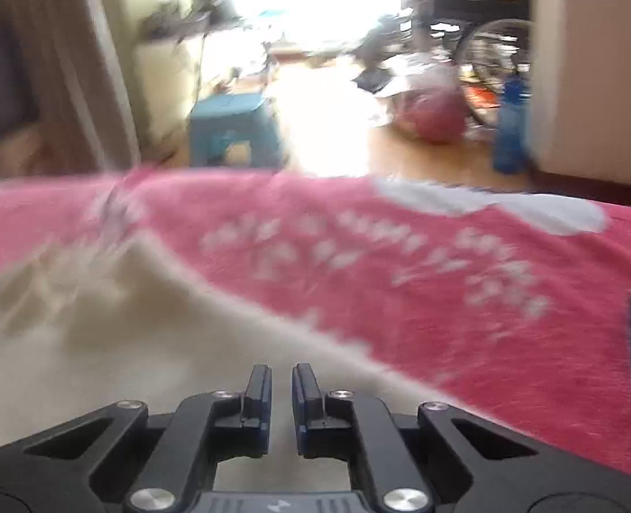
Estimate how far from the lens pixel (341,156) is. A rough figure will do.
Approx. 58 in.

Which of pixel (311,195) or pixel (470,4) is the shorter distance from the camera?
Pixel (311,195).

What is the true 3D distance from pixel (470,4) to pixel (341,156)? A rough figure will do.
Approx. 30 in.

